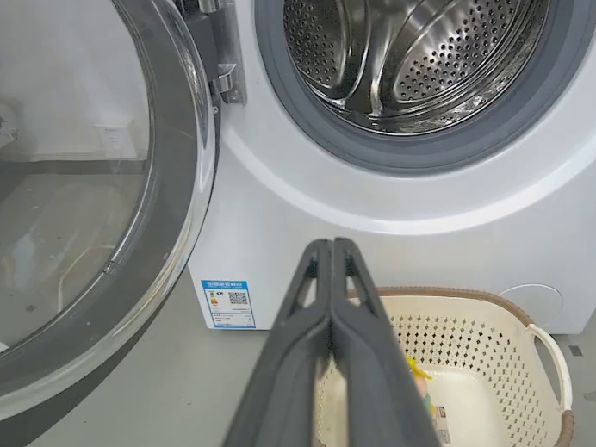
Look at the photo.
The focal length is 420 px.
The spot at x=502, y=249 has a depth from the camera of 54 cm.
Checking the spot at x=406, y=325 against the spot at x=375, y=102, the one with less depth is the spot at x=406, y=325.
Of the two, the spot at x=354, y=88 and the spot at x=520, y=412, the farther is the spot at x=354, y=88.
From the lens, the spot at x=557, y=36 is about 40 cm away.
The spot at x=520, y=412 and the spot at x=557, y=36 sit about 45 cm from each other.
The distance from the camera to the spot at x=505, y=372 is 56 cm.
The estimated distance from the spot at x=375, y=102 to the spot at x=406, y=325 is 46 cm.
